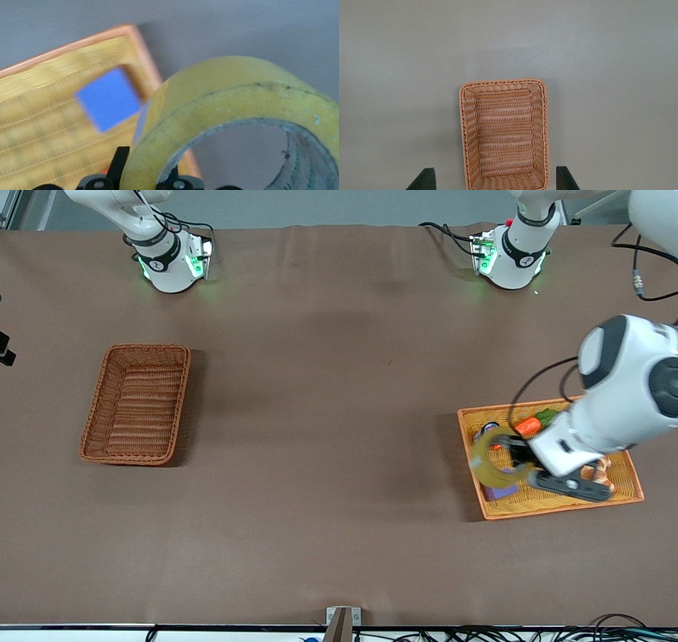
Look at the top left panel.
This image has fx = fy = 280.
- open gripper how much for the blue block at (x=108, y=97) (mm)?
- About 67 mm.
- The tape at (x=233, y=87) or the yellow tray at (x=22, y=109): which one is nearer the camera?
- The tape.
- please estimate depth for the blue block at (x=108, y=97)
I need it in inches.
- About 13.6 in.
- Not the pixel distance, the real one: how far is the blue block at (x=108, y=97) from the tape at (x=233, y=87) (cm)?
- About 25.9 cm.
